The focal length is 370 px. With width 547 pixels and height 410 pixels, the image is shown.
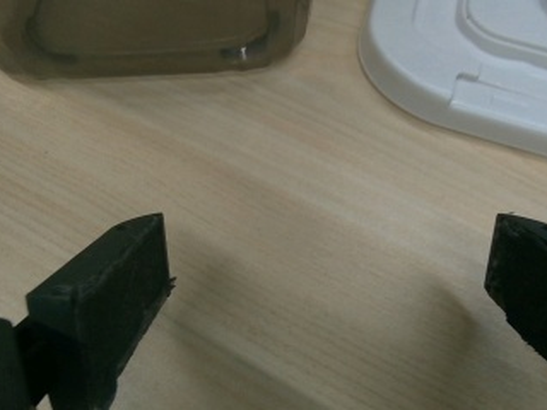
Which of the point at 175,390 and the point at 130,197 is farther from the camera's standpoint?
the point at 130,197

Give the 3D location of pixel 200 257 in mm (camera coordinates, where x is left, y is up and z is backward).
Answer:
(22, -16, -113)

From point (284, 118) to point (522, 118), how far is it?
0.269ft

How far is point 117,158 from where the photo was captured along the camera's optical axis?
0.430 feet

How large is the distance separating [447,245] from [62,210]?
0.400 ft

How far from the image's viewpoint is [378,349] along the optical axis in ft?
0.32

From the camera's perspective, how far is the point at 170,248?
0.12 metres

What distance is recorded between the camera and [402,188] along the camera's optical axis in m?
0.12

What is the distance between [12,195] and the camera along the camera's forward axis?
0.13m

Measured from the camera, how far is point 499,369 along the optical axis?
0.10 meters

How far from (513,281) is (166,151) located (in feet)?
0.36

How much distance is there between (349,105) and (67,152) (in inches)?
4.02

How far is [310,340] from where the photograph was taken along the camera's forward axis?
0.10m

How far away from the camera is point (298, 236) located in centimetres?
11.5

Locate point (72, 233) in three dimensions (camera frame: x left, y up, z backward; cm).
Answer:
(6.2, -0.9, -11.9)

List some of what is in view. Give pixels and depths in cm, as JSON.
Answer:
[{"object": "lid", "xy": [530, 77], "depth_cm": 13.1}]

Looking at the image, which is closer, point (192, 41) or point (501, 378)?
point (501, 378)

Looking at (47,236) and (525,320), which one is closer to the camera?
(525,320)
